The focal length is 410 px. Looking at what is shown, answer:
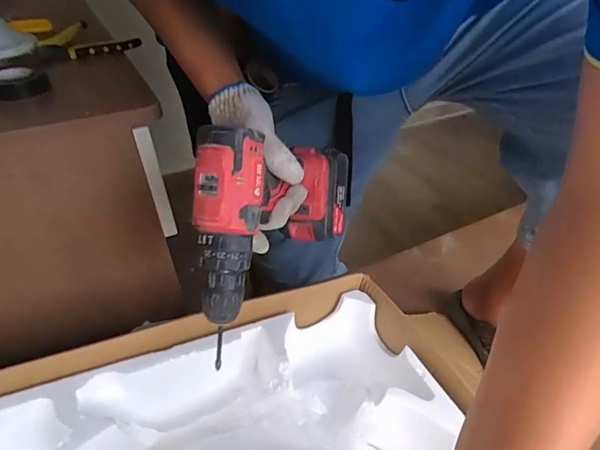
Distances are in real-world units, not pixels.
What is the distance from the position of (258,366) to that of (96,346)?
19.6 cm

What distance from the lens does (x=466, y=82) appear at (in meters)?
0.486

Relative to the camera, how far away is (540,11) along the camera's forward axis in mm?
406

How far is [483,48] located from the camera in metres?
0.464

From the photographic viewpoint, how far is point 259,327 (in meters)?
0.498

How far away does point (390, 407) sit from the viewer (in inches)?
17.07

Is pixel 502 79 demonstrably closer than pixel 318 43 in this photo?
No

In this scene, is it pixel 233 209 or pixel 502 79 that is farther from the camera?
pixel 502 79

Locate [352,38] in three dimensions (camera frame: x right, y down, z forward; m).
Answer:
(0.041, -0.138, 0.325)

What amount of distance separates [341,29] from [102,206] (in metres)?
0.349

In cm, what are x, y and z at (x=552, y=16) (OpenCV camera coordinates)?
(23.9, -19.3, 39.5)

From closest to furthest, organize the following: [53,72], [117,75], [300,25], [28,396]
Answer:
[300,25] < [28,396] < [53,72] < [117,75]

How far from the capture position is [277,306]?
0.527 meters

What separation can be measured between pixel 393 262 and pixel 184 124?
0.536m

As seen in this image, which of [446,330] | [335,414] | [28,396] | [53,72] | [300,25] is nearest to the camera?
[300,25]

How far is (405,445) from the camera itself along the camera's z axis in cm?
41.3

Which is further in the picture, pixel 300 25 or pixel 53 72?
pixel 53 72

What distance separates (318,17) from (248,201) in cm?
14.4

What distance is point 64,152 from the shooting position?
1.540 ft

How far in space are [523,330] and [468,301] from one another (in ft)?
1.572

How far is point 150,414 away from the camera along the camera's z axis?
1.527 feet

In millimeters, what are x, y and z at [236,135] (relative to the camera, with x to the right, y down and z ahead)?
(-48, -68, 340)

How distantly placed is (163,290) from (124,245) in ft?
0.357
